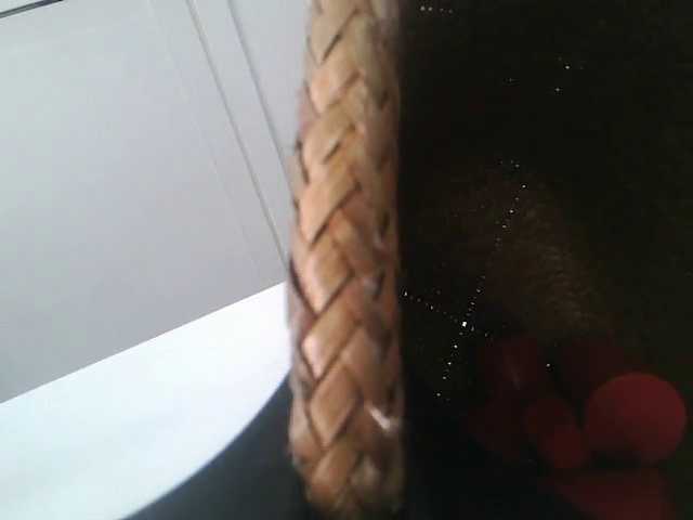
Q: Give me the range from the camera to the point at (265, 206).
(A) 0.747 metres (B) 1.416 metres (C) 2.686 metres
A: (A)
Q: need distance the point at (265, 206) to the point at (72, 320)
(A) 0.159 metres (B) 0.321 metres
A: (B)
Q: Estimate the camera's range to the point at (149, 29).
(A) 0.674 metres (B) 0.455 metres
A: (A)
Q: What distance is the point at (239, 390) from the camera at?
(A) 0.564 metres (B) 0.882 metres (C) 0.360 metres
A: (A)
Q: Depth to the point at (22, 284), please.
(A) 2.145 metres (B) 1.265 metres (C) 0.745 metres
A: (C)
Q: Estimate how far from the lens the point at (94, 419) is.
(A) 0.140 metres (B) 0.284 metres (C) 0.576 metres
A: (C)
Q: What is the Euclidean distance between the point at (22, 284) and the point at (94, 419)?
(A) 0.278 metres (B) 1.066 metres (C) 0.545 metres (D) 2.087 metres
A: (A)
